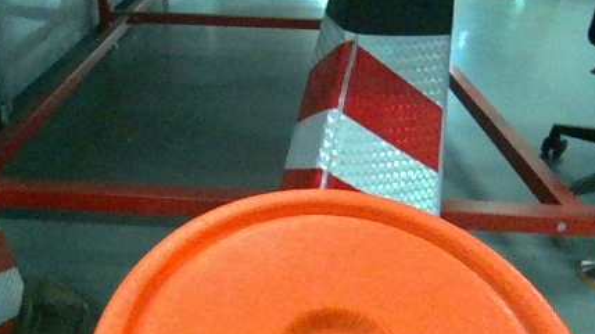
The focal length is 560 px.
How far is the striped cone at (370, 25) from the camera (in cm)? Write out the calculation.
Real span ~ 12.6 cm
Endpoints: (324, 18), (450, 39)
Span in pixels = sqrt((450 - 324)**2 + (39 - 18)**2) = 128 px
Depth = focal length * real span / span in pixels = 560 * 12.6 / 128 = 55.1 cm
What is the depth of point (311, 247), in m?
0.066
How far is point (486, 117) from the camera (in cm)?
135.7
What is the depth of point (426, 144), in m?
0.569
